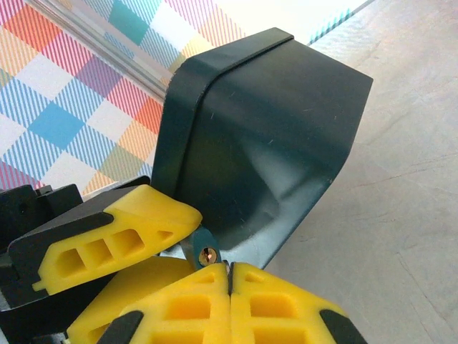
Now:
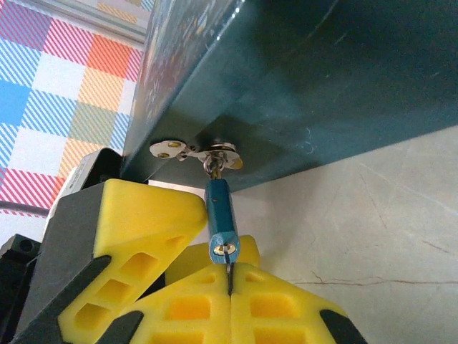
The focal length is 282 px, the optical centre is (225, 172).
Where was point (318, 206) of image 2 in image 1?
hidden
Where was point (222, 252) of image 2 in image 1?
moved
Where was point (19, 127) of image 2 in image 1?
[63, 151]
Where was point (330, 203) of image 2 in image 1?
hidden
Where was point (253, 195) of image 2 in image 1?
hidden
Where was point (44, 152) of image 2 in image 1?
[73, 176]
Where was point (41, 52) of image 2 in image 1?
[104, 99]
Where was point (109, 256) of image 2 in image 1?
moved
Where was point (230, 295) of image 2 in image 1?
on the gripper
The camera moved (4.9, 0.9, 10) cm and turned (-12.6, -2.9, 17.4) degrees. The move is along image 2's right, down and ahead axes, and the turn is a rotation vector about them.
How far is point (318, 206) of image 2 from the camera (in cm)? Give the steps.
Same point in image 1: hidden, so can't triangulate
Depth by eye ≈ 12.1 cm
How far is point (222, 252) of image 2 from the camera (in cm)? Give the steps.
Same point in image 1: it moved, so can't triangulate
Depth by eye ≈ 9.6 cm
